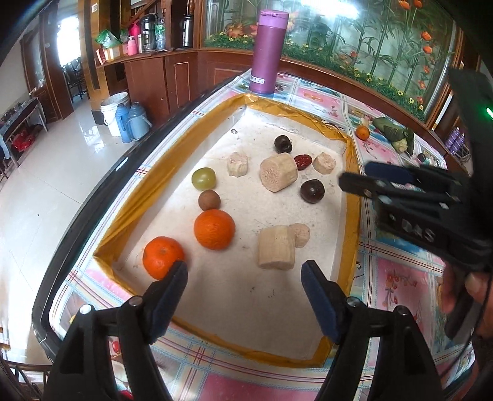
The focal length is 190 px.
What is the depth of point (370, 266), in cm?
16.7
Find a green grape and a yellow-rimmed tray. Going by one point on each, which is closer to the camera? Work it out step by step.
Green grape: pixel (204, 177), depth ≈ 18.3 cm
Yellow-rimmed tray: pixel (254, 311), depth ≈ 13.6 cm
Compare the depths: 13.6 < 18.3
Answer: yellow-rimmed tray
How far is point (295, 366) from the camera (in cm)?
8.8
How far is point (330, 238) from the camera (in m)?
0.18
